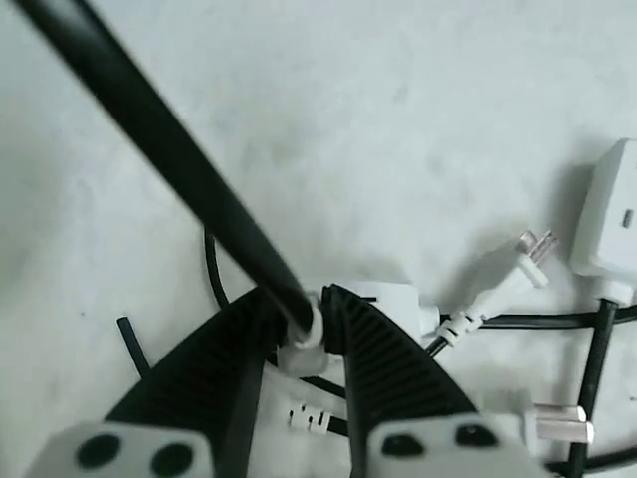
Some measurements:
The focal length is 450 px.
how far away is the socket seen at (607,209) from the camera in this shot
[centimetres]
About 15.9cm.
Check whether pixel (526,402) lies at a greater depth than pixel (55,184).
No.
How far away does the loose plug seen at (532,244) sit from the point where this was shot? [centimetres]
About 16.9cm.
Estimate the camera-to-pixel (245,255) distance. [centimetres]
About 8.1cm.
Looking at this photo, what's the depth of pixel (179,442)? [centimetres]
About 7.3cm.
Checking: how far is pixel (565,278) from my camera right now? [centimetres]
About 16.9cm.
